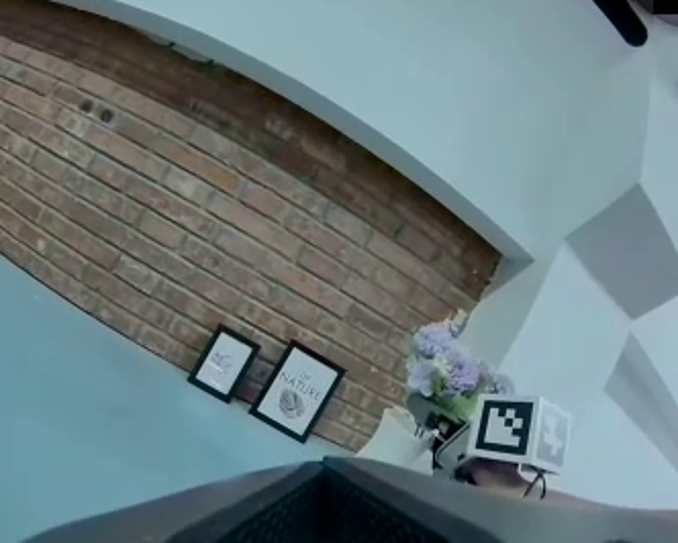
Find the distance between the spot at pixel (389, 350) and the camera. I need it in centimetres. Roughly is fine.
77cm
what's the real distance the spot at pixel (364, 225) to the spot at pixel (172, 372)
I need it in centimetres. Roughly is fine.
57cm
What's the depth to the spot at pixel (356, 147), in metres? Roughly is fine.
0.74m
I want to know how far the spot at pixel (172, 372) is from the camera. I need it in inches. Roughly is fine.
25in
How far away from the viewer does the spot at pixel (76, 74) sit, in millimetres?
584mm
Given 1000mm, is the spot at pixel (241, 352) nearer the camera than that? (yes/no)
yes
